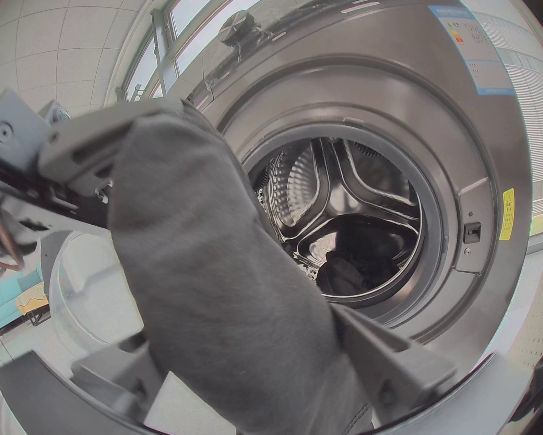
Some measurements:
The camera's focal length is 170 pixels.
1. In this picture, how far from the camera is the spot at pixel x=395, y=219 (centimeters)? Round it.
Roughly 40 cm from the viewpoint.
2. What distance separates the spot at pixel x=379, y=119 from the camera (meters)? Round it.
Looks like 0.14 m.
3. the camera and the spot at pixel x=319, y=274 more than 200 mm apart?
Yes.
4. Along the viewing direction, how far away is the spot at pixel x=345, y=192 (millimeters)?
430 mm, roughly.
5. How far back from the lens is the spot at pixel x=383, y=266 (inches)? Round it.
Its depth is about 15 in.
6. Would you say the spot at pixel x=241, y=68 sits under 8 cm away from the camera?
No.
